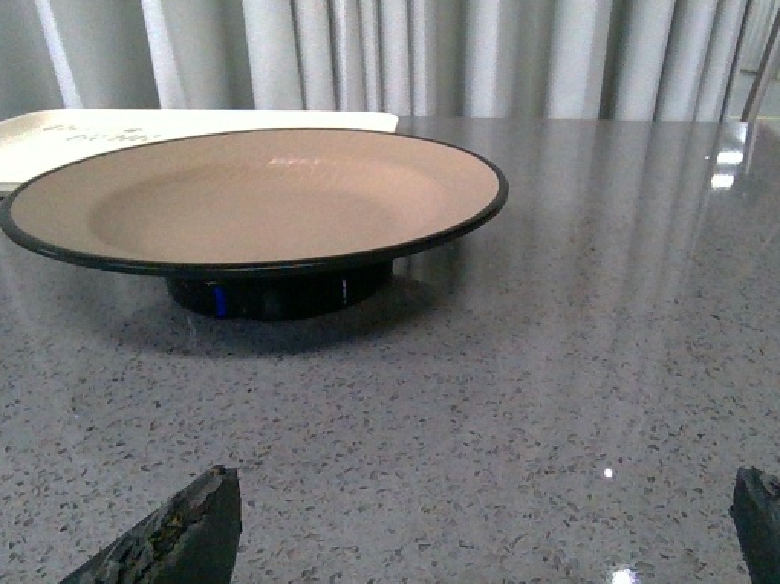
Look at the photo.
[INFO] L/R of the plate at (256, 197) w.r.t. gripper: Left.
